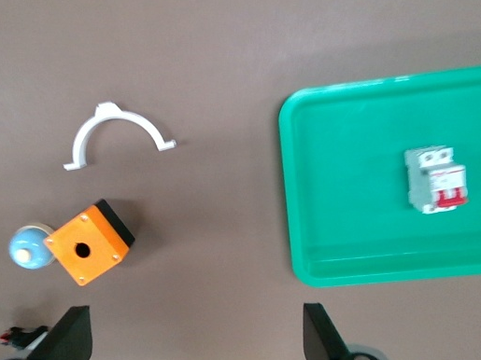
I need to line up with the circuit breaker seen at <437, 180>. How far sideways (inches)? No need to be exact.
10 right
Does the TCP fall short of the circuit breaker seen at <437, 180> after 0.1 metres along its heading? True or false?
true
